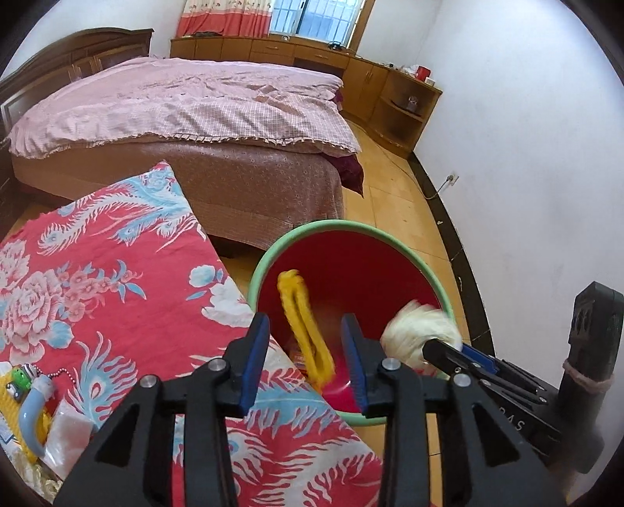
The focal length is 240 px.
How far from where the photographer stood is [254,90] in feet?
2.646

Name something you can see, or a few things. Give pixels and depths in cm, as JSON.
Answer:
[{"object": "pink-covered bed", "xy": [187, 113], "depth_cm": 54.3}, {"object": "red floral cloth", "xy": [117, 281], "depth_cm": 16.7}]

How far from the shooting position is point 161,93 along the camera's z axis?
2.355 feet

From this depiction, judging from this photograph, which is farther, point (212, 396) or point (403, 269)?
point (403, 269)

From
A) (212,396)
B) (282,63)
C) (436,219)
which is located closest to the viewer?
(212,396)

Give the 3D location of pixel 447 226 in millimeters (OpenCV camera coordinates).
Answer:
(873, -199, 1332)

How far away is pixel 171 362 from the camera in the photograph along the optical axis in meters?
0.143

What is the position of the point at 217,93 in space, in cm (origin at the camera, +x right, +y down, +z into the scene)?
(-36.4, -65.8, 73.8)

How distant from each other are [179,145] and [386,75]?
93.29 inches

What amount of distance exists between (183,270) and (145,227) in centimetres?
7.8

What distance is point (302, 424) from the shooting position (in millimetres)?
138

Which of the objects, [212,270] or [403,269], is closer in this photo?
[212,270]

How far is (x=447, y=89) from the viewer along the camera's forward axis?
55.56 inches

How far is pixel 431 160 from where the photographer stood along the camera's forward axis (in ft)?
5.374

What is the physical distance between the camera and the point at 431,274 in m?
0.286

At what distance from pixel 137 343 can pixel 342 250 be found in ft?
0.893

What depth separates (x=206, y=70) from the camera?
1.128 metres

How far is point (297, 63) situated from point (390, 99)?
113.1 cm
